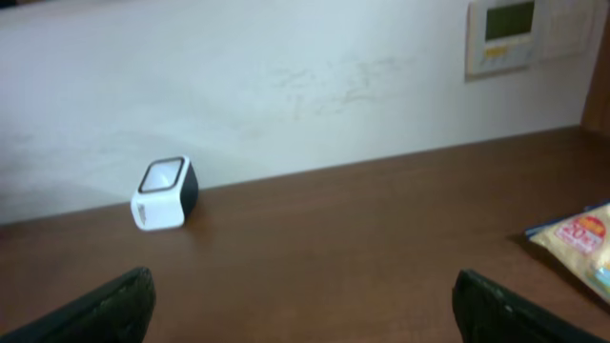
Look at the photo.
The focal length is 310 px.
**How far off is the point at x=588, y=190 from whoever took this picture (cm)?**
Around 43.0 centimeters

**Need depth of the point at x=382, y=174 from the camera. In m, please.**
Around 0.575 meters

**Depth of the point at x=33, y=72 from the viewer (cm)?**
Around 56.2 centimeters

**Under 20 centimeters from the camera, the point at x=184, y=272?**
Nope

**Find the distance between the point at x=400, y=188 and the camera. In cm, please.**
Around 52.1 centimeters

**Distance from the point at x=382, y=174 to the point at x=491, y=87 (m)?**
Around 0.279 meters

